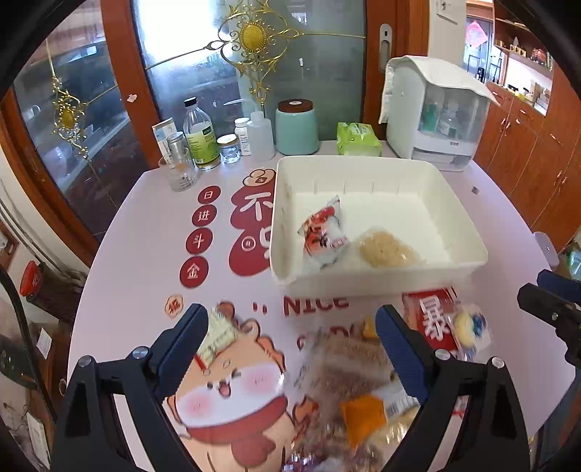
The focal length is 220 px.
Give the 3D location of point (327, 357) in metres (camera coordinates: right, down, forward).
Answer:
(0.043, 0.123, 0.222)

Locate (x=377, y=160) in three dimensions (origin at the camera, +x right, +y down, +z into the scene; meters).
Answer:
(0.167, -0.161, 0.375)

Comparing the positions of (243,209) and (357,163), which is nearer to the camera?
(357,163)

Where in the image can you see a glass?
[182,173]

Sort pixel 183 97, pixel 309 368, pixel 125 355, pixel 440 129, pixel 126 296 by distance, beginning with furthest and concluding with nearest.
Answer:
pixel 183 97, pixel 440 129, pixel 126 296, pixel 125 355, pixel 309 368

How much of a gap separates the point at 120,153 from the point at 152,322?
1.65 meters

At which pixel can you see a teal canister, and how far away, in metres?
[296,127], 0.476 metres

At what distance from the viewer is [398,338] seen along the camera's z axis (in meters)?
0.08

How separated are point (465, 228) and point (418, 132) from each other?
0.26 metres

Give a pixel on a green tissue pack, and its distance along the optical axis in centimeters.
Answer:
(358,140), 46.4 centimeters

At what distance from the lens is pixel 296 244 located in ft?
1.22

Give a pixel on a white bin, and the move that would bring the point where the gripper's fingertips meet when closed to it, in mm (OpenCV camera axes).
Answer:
(378, 280), offset (109, 7, 126)

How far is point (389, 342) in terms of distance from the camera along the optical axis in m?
0.09

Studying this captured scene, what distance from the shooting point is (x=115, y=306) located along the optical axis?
1.029ft

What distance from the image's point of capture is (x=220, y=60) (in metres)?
0.40

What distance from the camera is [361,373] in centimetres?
20.3

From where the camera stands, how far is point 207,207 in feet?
1.48

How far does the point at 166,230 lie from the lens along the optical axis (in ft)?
1.38

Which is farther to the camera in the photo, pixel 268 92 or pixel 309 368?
pixel 268 92

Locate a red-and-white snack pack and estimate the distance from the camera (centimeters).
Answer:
(323,232), 30.2 centimeters

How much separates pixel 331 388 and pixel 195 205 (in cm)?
43.5

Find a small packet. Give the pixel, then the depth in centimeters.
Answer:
(218, 334), 26.9 centimeters

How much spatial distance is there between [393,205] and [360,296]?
0.718ft
